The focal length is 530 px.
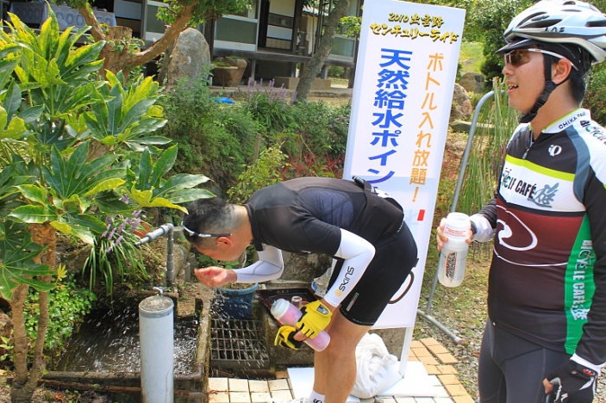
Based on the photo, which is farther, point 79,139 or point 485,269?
point 485,269

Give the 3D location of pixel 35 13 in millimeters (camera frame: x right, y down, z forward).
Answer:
(-5492, -3871, 10936)

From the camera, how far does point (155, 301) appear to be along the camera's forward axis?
2974 millimetres

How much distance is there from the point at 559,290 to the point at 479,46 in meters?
29.1

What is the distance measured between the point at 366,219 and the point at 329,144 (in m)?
5.79

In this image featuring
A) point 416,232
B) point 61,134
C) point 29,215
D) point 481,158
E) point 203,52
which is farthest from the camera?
point 203,52

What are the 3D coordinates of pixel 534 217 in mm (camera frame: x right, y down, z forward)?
(968, 67, 2233)

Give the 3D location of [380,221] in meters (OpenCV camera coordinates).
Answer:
(0.43, 0.11, 2.95)

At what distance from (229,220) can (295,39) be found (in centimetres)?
1459

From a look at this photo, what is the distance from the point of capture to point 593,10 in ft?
7.58

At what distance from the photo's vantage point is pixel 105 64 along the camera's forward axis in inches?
216

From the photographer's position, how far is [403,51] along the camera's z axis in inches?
145

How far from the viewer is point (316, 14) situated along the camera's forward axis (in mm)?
17153

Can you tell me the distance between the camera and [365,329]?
316cm

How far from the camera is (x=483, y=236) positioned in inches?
106

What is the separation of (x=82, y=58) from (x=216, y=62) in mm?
11275

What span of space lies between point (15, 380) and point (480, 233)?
2.56 metres

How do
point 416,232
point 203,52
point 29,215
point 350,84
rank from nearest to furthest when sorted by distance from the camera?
1. point 29,215
2. point 416,232
3. point 203,52
4. point 350,84

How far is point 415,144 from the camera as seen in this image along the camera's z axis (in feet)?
12.7

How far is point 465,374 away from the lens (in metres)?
4.43

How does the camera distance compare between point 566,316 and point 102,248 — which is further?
point 102,248

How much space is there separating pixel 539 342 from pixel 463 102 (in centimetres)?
1342

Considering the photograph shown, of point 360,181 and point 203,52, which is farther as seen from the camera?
point 203,52
